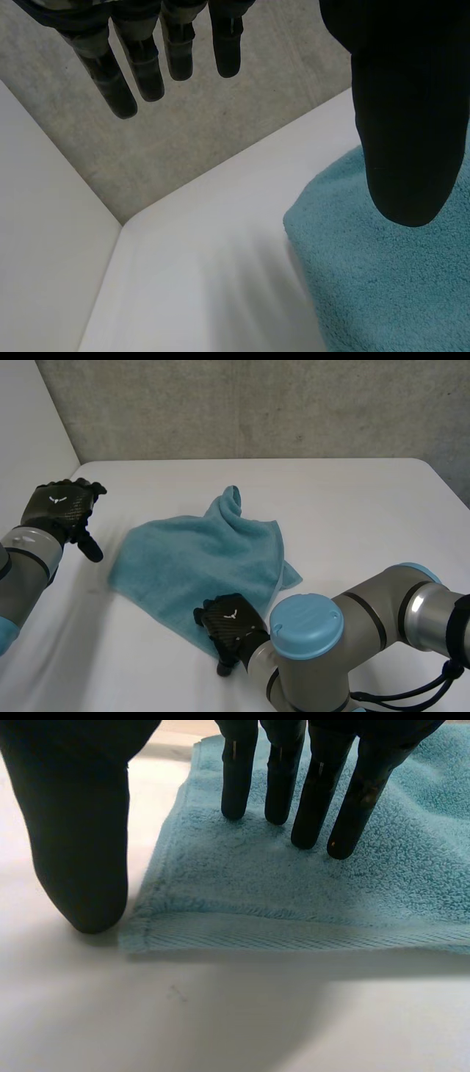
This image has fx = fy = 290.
the spot at (272, 999) z-depth = 6.3 inches
estimated depth of the spot at (454, 1019) = 6.3 inches
the table at (221, 1014) range from camera = 6.1 inches
Euclidean distance the table at (221, 1014) to the spot at (272, 999) = 1.2 inches
camera-to-spot at (350, 1027) distance = 6.0 inches
